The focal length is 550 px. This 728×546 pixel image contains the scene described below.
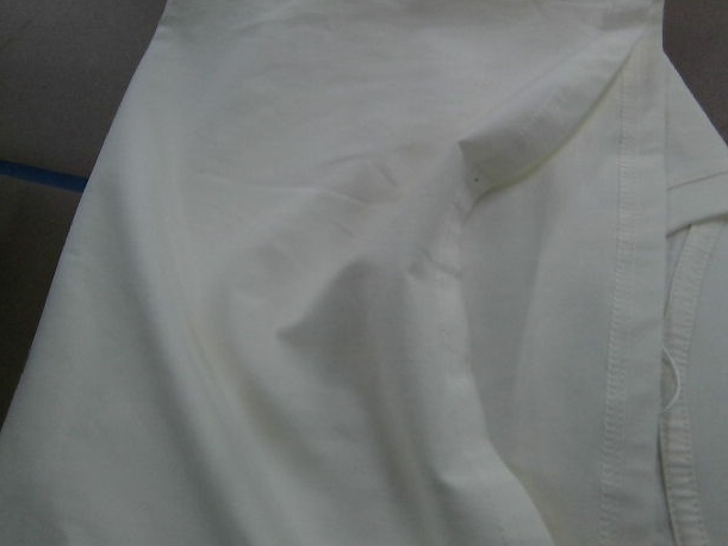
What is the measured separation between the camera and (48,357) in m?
0.287

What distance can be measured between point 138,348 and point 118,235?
7.2 centimetres

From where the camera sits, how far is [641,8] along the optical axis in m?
0.287

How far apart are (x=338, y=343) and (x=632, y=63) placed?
0.667 ft

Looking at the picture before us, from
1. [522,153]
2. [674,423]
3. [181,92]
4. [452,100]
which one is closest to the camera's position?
[674,423]

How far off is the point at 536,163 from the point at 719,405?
130 mm

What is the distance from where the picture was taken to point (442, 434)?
0.227 m

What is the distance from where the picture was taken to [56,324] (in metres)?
0.298

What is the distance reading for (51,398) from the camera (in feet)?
0.899

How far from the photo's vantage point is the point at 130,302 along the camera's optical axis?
0.294 meters

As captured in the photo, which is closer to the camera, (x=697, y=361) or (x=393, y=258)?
(x=697, y=361)

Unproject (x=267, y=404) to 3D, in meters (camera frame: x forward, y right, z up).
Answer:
(0.250, -0.044, -0.060)

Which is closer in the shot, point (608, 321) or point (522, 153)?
point (608, 321)

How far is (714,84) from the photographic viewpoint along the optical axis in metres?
0.262

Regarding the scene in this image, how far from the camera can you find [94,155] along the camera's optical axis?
0.346m

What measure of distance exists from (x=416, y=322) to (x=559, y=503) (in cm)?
9.3

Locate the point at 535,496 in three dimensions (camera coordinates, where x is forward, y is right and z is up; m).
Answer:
(0.210, 0.065, -0.085)

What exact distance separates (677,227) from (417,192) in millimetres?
118

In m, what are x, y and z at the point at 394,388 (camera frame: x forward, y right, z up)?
(0.241, 0.014, -0.050)

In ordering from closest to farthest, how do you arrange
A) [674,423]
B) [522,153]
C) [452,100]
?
1. [674,423]
2. [522,153]
3. [452,100]

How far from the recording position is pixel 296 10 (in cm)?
34.9

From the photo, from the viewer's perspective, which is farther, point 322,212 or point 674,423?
point 322,212

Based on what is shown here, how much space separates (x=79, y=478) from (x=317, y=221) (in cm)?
16.4
